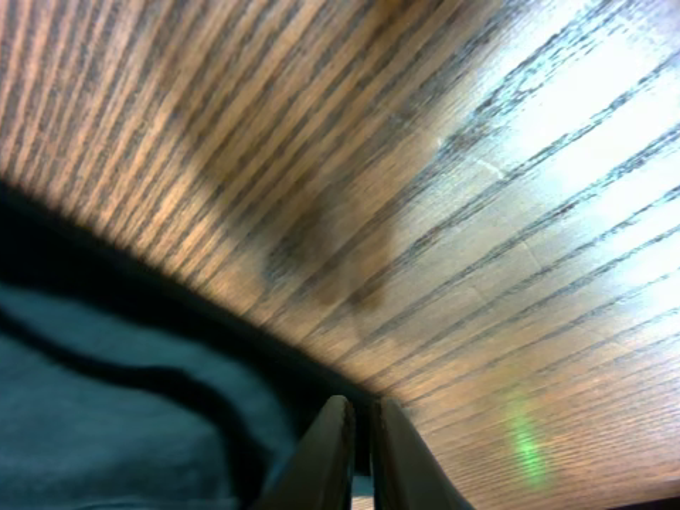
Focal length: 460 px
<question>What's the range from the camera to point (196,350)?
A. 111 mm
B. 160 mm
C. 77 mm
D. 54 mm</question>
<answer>A</answer>
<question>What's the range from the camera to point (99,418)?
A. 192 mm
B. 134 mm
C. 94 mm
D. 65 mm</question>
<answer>B</answer>
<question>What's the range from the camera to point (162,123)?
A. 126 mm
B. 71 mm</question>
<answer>B</answer>
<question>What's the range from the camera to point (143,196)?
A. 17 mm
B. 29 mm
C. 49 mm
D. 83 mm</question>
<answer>D</answer>
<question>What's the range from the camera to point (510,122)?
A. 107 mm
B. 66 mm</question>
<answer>B</answer>
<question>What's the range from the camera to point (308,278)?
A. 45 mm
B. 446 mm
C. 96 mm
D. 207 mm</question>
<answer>C</answer>
